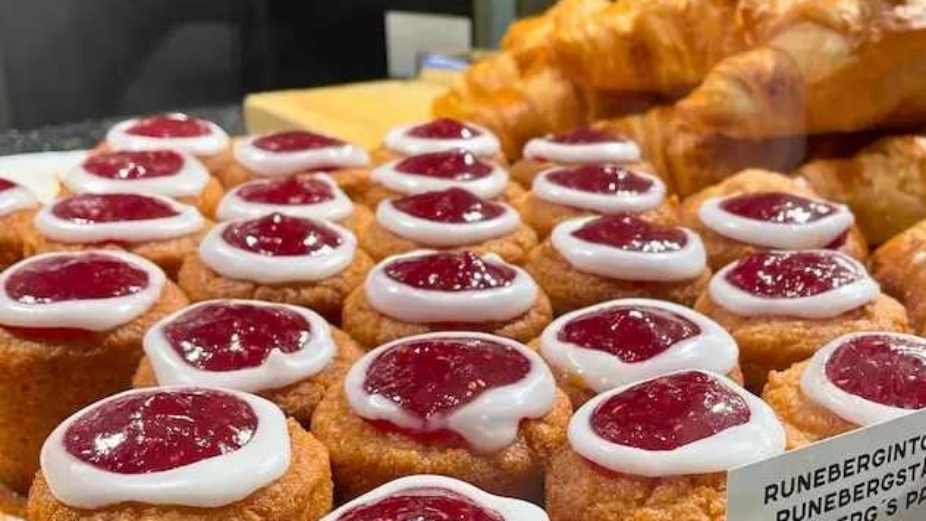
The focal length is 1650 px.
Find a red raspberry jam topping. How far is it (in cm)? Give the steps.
Location: (160, 430)
Endpoints: (65, 442), (257, 417)
Span in pixels = √((257 − 65)² + (442 − 417)²) = 194 px
Physical span ≈ 4.0 cm
Depth = focal length × physical span ÷ span in pixels = 1650 × 4.0 ÷ 194 = 34.0 cm
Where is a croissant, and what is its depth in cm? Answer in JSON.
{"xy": [843, 66], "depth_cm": 53.0}
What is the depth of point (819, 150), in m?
0.565
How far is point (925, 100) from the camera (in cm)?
54.2
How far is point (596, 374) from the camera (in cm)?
39.1
